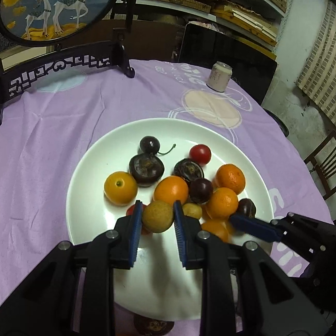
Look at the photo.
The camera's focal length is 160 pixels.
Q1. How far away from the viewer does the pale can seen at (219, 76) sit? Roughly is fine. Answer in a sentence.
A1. That's 41 cm.

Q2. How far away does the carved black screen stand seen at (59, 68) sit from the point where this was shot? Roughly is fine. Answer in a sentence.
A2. The carved black screen stand seen at (59, 68) sits about 27 cm away.

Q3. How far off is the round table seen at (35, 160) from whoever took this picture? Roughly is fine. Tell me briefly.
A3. Depth: 17 cm.

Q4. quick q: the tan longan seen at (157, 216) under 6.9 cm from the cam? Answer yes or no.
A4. No.

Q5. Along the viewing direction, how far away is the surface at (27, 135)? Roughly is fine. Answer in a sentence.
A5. The camera is 18 cm from the surface at (27, 135).

